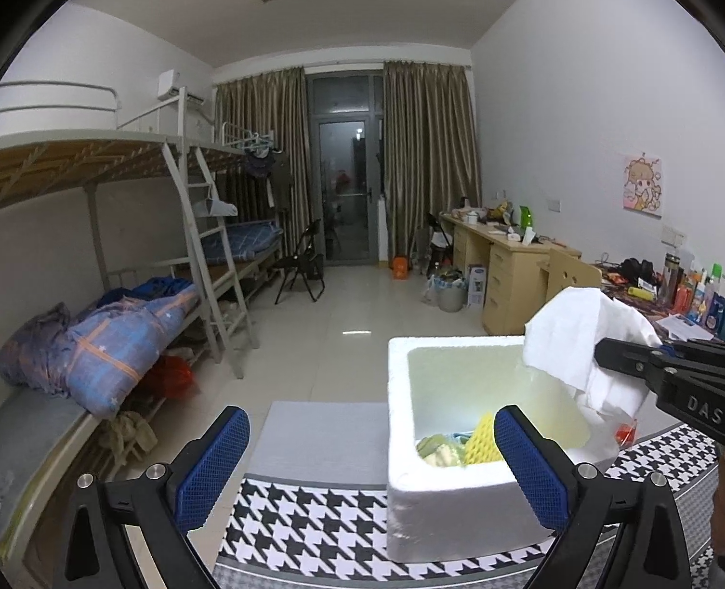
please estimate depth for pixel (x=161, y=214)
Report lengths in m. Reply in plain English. As far as I can tell, pixel (x=161, y=214) is 2.38 m from the camera.
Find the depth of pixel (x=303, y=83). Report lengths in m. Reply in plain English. The z-distance from the camera to pixel (x=303, y=83) is 2.97 m.
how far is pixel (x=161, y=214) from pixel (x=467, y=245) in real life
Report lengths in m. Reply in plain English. The estimated distance from pixel (x=161, y=214) to pixel (x=467, y=245) is 2.93 m.
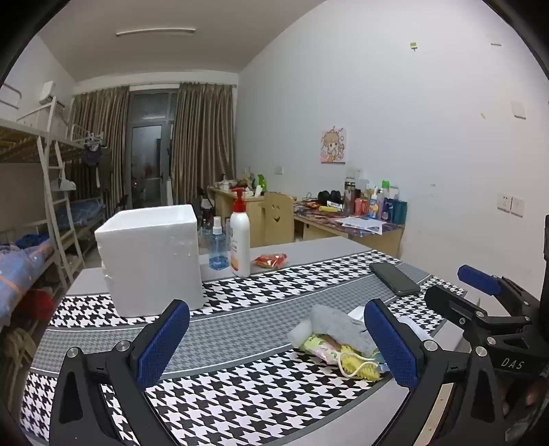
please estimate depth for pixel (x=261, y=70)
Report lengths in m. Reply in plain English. As far as I can tell, pixel (x=261, y=70) is 2.50 m from the camera.
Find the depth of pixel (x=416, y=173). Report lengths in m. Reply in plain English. The z-distance from the camera to pixel (x=416, y=173) is 1.04 m.
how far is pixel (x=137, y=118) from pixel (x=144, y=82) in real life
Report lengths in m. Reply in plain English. The estimated distance from pixel (x=137, y=118) to pixel (x=144, y=82) is 0.71 m.
